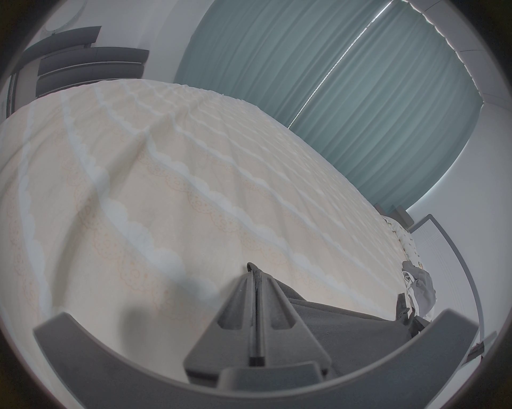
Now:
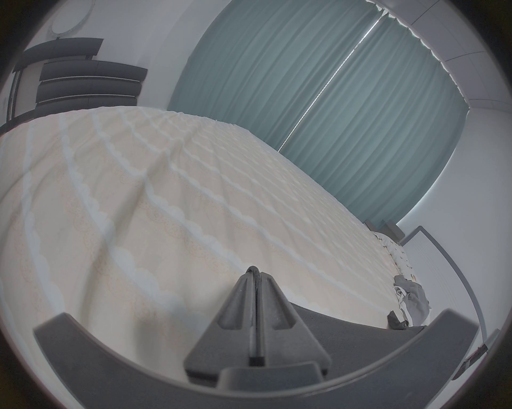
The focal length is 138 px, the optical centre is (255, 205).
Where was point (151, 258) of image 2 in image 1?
[148, 211]
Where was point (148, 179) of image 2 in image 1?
[150, 135]
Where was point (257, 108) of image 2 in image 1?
[265, 84]
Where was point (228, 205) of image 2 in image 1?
[237, 166]
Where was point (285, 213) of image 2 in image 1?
[298, 181]
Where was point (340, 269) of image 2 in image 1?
[354, 244]
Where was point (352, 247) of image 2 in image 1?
[364, 226]
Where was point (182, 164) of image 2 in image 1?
[188, 127]
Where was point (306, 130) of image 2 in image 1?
[316, 107]
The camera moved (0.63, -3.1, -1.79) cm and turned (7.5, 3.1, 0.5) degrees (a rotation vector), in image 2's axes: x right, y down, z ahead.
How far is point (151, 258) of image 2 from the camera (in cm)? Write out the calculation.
Same point in image 1: (148, 211)
Lens distortion: too large to triangulate
Depth by eye ≈ 10.2 cm
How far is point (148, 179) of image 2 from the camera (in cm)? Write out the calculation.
Same point in image 1: (150, 135)
Lens distortion: too large to triangulate
Depth by eye ≈ 15.2 cm
